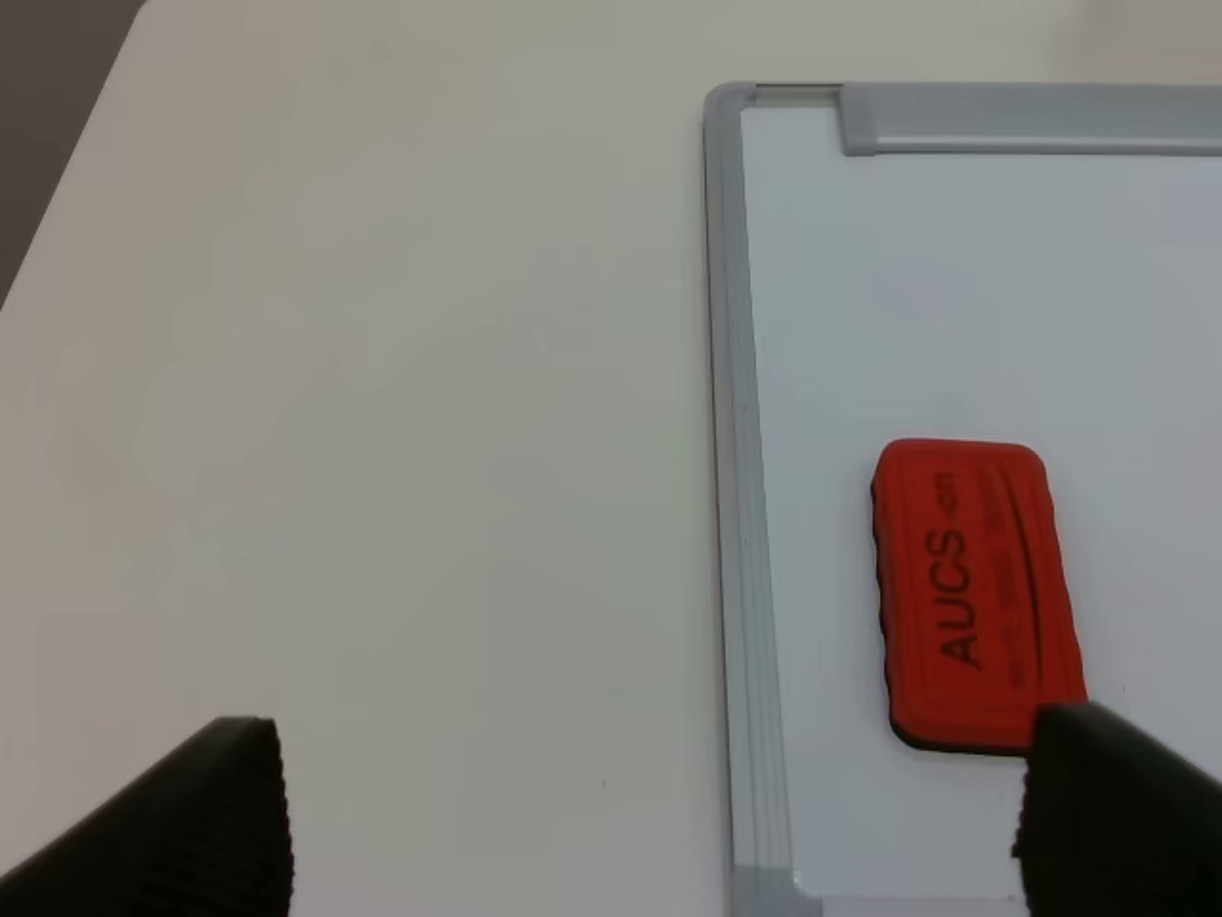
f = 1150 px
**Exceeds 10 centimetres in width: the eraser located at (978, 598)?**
No.

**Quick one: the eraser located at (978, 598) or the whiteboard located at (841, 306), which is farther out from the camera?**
The whiteboard, by depth.

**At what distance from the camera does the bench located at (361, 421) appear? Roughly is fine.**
About 0.45 metres from the camera.

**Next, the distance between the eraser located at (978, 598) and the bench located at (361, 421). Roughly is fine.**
Estimated: 0.24 metres.

